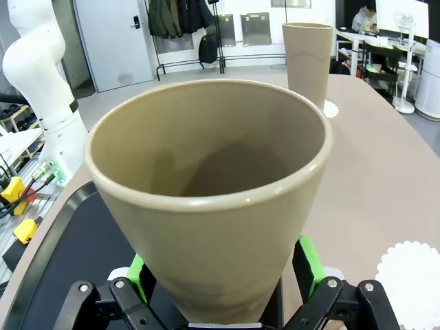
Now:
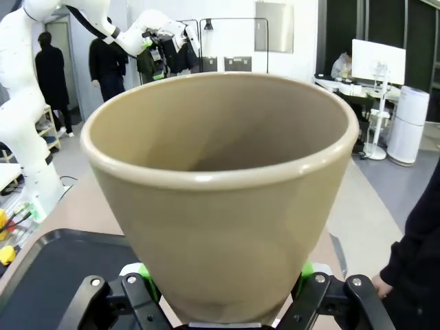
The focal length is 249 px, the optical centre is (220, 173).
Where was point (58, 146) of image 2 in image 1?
hidden
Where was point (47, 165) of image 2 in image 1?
[72, 113]
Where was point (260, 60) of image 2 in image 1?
[277, 16]
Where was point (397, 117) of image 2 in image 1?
[424, 71]
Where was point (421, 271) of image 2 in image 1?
out of view
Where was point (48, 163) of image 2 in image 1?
[73, 111]
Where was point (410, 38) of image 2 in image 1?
out of view
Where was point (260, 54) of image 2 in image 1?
[277, 10]
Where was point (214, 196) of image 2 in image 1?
moved
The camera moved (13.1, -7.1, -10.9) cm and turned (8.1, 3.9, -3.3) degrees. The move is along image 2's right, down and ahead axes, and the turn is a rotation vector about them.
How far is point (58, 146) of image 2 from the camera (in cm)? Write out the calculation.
Same point in image 1: hidden, so can't triangulate
Depth by eye ≈ 295.9 cm
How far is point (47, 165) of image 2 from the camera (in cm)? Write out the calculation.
Same point in image 1: (72, 113)
Lens distortion: too large to triangulate
Depth by eye ≈ 62.1 cm
